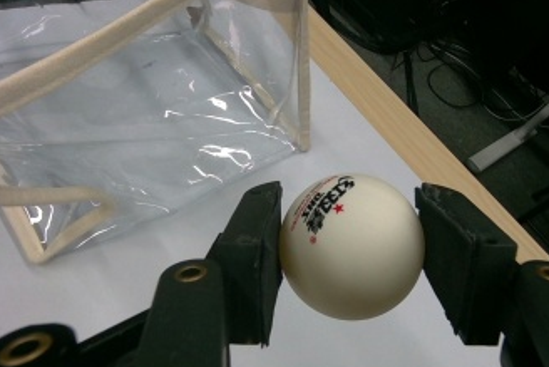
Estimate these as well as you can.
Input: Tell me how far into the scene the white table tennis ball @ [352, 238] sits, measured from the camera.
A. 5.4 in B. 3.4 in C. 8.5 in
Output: B
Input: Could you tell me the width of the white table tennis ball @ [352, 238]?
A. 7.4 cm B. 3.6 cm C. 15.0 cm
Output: B
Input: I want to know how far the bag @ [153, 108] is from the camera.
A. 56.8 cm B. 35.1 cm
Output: B
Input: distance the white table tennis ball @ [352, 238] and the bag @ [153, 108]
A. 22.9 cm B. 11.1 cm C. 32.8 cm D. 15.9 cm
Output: C
